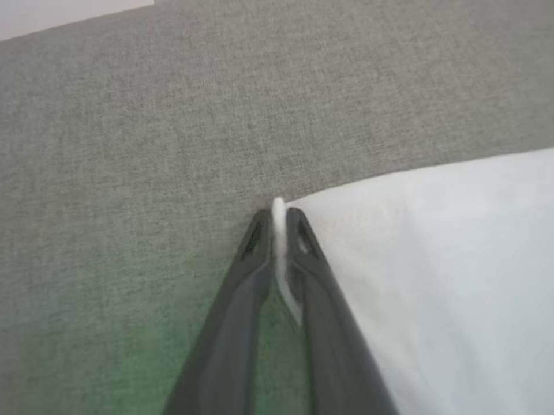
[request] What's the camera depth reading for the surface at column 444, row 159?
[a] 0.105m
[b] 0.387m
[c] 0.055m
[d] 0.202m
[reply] a
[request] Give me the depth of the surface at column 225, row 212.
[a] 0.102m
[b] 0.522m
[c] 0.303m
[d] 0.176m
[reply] a
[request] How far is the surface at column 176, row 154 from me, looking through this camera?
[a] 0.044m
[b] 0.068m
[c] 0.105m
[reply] c
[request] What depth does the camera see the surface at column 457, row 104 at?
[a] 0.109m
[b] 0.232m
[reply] a
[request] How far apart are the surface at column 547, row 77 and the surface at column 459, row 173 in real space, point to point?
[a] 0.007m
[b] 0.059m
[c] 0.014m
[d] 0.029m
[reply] b
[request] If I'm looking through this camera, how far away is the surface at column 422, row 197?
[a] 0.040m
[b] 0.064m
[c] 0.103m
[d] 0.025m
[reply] c
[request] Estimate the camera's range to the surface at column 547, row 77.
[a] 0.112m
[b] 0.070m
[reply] a
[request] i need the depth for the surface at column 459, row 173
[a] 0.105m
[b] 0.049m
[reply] a
